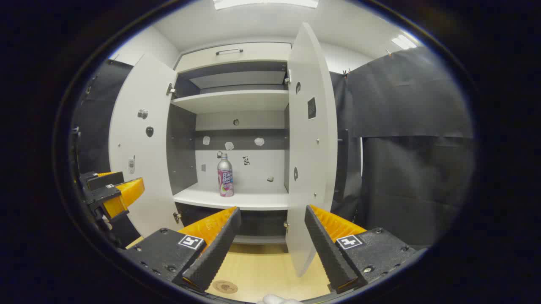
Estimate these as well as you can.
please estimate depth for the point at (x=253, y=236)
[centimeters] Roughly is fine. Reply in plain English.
The camera is separated from the point at (x=253, y=236) by 52 cm.
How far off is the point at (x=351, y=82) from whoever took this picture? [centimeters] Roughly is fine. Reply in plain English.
From the lens, the point at (x=351, y=82) is about 89 cm away.
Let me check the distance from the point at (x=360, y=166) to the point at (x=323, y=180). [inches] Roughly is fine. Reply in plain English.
From the point at (x=360, y=166) to the point at (x=323, y=180) it is 41 in.
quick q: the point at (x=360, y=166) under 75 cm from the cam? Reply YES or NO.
NO
